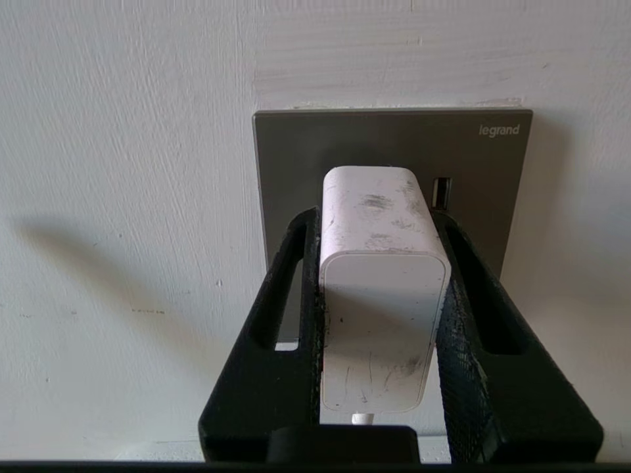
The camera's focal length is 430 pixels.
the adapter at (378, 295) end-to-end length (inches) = 2.8
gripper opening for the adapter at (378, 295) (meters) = 0.029
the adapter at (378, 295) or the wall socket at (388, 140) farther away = wall socket
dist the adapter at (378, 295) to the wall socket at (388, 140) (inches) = 2.5
